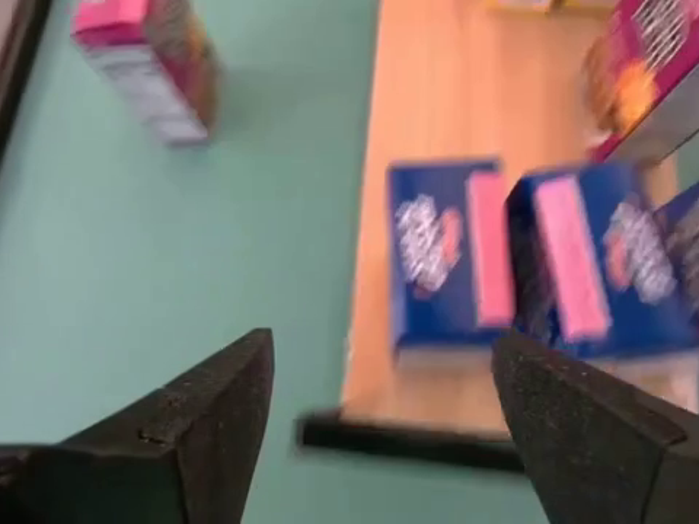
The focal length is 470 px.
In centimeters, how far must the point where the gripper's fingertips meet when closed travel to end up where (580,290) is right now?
8.9

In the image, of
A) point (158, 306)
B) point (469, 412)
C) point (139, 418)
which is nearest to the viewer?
point (139, 418)

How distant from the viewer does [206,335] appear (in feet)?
1.165

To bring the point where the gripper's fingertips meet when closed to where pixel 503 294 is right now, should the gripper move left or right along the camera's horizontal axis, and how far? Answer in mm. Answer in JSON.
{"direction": "right", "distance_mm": 44}

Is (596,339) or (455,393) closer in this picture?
(596,339)

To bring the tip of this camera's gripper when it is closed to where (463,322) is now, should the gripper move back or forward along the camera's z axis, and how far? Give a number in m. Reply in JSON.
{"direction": "forward", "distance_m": 0.050}

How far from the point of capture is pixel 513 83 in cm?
33.1

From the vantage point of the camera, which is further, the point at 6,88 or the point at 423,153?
the point at 6,88

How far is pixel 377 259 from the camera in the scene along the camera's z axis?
0.305 metres

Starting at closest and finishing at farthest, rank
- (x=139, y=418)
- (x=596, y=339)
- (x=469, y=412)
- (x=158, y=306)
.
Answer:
(x=139, y=418) < (x=596, y=339) < (x=469, y=412) < (x=158, y=306)

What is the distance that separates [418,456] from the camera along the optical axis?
0.145 meters

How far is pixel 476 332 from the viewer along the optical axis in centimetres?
15.9

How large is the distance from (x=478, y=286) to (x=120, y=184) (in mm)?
333

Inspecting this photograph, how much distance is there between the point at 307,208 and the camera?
1.229 ft

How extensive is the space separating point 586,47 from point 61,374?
17.94 inches

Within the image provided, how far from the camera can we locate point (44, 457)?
0.119 ft

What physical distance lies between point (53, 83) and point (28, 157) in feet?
0.241

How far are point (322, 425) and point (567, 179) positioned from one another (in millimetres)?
121

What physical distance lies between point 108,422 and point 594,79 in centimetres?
32.9

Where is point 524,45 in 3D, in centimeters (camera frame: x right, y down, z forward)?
(12.6, -15.5, 34.0)

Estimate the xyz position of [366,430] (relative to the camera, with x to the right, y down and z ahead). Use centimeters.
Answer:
(0.5, 5.2, 14.4)

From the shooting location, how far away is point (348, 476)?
32.1cm

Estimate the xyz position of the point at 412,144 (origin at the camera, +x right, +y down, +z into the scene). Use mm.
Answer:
(43, -80, 322)

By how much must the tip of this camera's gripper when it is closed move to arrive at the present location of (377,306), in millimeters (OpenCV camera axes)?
(9, 8, 189)

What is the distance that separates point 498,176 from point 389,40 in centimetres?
21.6

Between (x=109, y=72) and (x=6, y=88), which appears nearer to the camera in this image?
(x=109, y=72)

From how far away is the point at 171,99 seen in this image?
0.323 m
